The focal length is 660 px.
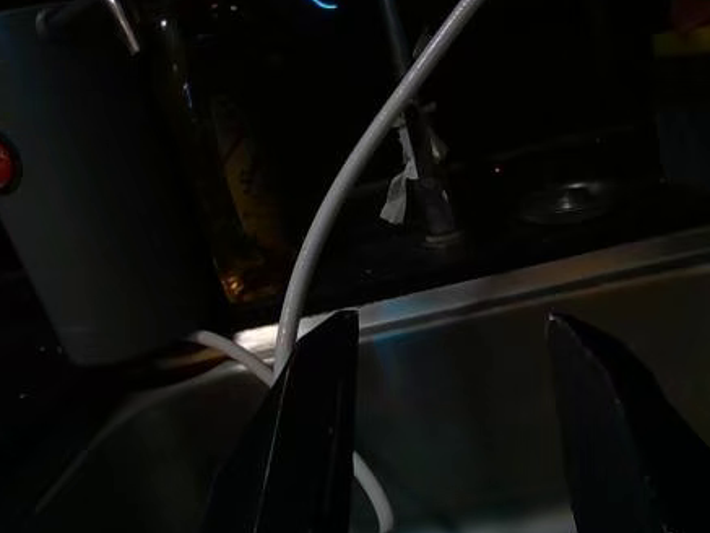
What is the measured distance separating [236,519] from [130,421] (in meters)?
0.406

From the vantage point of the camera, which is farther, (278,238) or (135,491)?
(278,238)

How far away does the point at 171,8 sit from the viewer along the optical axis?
451 millimetres

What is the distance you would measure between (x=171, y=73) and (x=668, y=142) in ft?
1.165

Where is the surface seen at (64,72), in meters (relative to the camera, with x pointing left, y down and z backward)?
(0.171, -0.115, -0.394)

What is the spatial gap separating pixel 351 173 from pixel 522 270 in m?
0.152

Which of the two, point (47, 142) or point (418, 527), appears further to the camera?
point (418, 527)

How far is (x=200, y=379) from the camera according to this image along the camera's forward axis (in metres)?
0.466

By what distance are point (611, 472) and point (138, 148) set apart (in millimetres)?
406

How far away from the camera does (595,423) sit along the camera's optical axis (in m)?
0.086

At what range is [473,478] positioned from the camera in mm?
466

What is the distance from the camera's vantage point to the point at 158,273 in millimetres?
447

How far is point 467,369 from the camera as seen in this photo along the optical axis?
443 millimetres

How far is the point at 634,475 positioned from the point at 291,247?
44.8cm

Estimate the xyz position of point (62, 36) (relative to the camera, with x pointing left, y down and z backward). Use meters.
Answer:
(0.169, -0.133, -0.386)

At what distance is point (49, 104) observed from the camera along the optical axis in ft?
1.297

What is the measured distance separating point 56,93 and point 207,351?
19.5 centimetres

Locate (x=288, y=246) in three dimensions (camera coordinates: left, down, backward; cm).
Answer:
(5.0, -1.6, -50.6)

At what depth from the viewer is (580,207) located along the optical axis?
1.536 ft

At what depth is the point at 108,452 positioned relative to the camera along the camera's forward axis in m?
0.423
